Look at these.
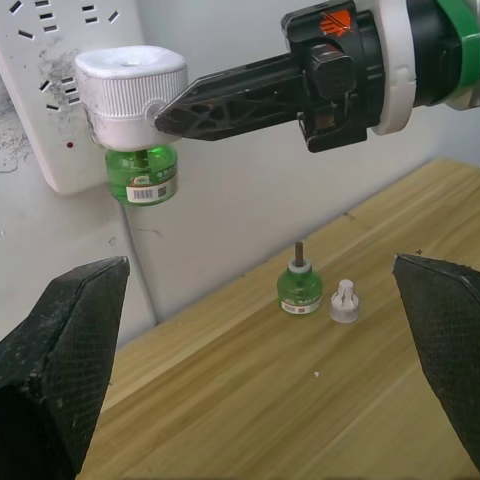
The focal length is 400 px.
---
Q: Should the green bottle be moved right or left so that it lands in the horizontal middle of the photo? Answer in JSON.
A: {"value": "right"}
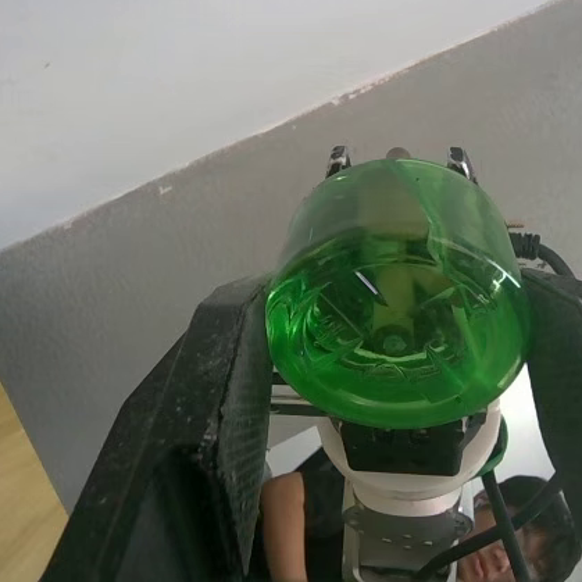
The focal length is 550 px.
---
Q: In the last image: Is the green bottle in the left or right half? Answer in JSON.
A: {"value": "right"}
